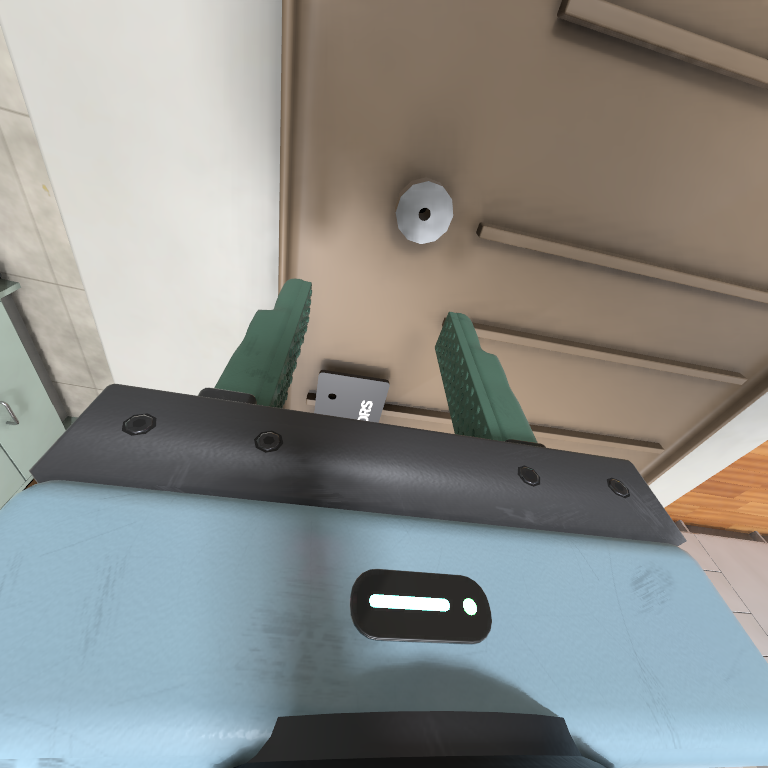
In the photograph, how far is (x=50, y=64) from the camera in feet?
0.449

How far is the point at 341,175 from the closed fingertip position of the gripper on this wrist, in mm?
71

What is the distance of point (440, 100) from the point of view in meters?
0.142

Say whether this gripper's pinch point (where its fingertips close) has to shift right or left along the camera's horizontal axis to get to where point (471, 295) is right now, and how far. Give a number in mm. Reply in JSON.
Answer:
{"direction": "right", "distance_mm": 54}

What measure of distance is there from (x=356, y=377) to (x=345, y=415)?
3.7 cm

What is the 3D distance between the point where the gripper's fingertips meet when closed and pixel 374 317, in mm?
60

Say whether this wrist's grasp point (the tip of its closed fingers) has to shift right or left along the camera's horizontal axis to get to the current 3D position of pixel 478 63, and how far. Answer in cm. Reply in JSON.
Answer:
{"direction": "right", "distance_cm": 4.1}

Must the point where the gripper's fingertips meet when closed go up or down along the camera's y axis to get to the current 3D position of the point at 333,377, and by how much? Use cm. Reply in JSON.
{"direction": "down", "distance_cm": 2.5}

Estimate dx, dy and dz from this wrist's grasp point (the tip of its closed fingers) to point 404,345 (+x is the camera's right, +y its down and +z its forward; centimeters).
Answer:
(1.6, 0.4, 7.2)

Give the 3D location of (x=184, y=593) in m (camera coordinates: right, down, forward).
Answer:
(-0.023, 0.025, 0.040)

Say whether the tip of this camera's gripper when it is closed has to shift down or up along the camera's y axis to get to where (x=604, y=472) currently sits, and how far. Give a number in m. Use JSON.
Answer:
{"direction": "down", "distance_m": 0.049}

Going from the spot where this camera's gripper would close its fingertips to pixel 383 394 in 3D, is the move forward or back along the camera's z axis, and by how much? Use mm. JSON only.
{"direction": "forward", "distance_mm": 85}

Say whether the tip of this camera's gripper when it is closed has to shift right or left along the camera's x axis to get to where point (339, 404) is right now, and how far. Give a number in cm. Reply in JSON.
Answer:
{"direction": "left", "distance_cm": 2.9}

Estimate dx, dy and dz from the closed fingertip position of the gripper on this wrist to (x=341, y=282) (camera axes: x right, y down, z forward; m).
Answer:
(-0.022, -0.028, 0.043)

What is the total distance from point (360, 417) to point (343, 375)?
0.041 meters

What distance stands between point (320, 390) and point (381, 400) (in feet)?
0.141

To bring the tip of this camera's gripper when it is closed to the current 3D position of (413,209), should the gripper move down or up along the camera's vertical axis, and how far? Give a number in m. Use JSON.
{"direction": "up", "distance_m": 0.051}

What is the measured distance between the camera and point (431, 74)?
0.137 m

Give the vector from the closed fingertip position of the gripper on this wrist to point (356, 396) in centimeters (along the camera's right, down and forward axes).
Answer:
(-1.6, 3.8, 8.6)

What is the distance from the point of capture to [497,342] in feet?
0.727
